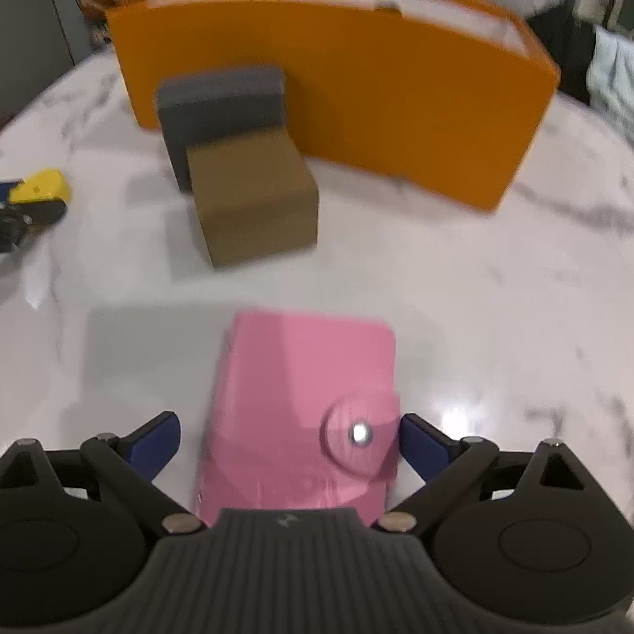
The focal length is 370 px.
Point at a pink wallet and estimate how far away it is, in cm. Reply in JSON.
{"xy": [302, 416], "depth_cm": 12.4}
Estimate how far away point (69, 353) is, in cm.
17.5
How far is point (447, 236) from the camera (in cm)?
20.7
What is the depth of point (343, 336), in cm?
14.2
